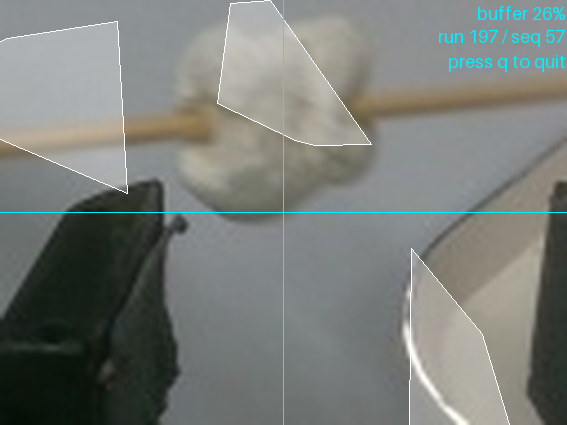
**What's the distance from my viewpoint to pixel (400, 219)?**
23.2 centimeters

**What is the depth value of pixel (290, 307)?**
21.8 centimeters

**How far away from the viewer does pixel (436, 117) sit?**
25.3 centimeters

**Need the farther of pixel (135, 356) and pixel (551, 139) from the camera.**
pixel (551, 139)

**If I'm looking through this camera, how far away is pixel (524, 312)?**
21.3 centimeters

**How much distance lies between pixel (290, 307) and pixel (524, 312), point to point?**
5.2 centimeters

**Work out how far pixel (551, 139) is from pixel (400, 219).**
4.7 centimeters

